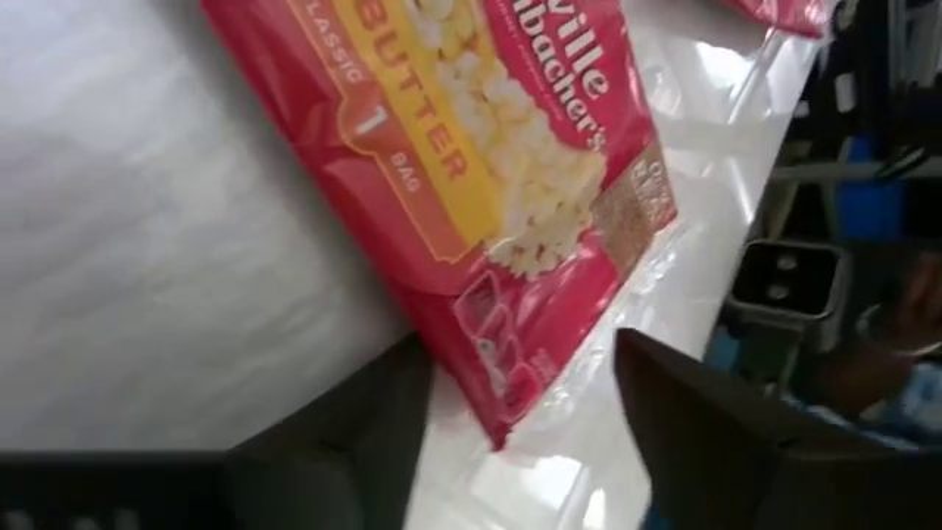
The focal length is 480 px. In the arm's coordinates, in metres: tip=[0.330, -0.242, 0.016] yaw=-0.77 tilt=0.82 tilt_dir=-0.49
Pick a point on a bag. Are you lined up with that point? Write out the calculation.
Bag: at (457, 105)
Where the gripper would land if lowered vertically: (518, 352)
Offset right in the image ≈ -0.021 m
Offset up in the image ≈ 0.052 m
Image right, in the arm's axes = (cos(yaw), sin(yaw)) = (cos(-0.77), sin(-0.77)) = (0.718, -0.696)
Image up, in the arm's axes = (-sin(yaw), cos(yaw)) = (0.696, 0.718)
Move = offset right × image right + offset up × image up = -0.021 × (0.718, -0.696) + 0.052 × (0.696, 0.718) = (0.021, 0.052) m
Target = tip + move = (0.330, -0.242) + (0.021, 0.052) = (0.351, -0.190) m
Length of the move = √(0.021² + 0.052²) = 0.056 m
Lined up (within 0.02 m)? 0.056 ≥ 0.02, so no
